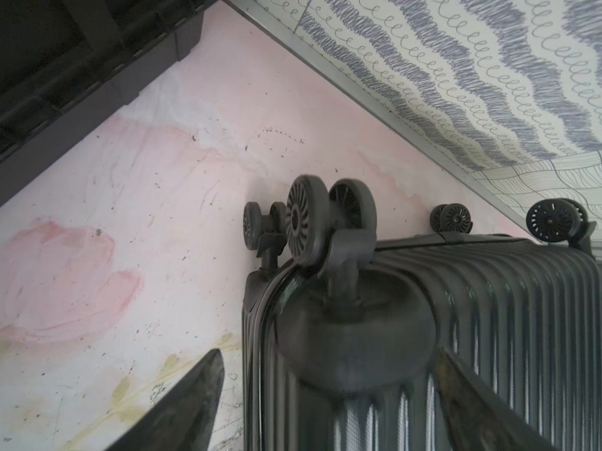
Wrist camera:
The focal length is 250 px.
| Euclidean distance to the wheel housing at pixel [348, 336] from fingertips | 3 cm |
